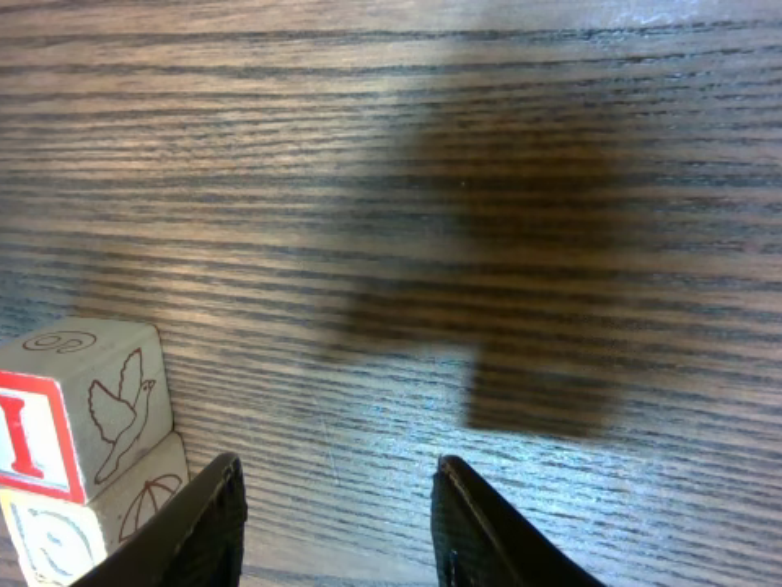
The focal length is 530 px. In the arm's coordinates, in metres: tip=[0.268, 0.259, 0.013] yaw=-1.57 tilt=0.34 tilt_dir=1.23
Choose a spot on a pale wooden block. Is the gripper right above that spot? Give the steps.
Pale wooden block: at (67, 400)
Where the gripper would land: (369, 420)
Gap right in the picture ≈ -0.055 m
Gap up in the picture ≈ 0.009 m
Picture right, in the arm's axes = (cos(yaw), sin(yaw)) = (cos(-1.57), sin(-1.57)) = (0.001, -1.000)
Picture up, in the arm's axes = (-sin(yaw), cos(yaw)) = (1.000, 0.001)
Move = gap right × picture right + gap up × picture up = -0.055 × (0.001, -1.000) + 0.009 × (1.000, 0.001) = (0.009, 0.055) m
Target = tip + move = (0.268, 0.259) + (0.009, 0.055) = (0.277, 0.314) m
Distance to move = √(0.009² + 0.055²) = 0.056 m
Lined up (within 0.02 m)? 0.056 ≥ 0.02, so no
